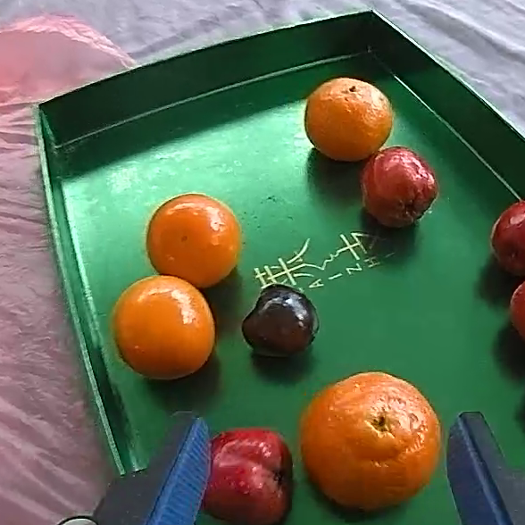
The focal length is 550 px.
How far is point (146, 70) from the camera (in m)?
0.29
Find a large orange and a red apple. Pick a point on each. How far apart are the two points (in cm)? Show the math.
Large orange: at (372, 441), depth ≈ 15.9 cm
Red apple: at (250, 477), depth ≈ 16.0 cm
Gap in the image plane ≈ 3.9 cm
Depth gap = 16.0 − 15.9 = 0.1 cm
Total distance = √(gap in the image plane² + depth gap²) = √(3.9² + 0.1²) = 3.9 cm
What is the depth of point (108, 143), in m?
0.29
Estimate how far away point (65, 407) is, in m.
0.20
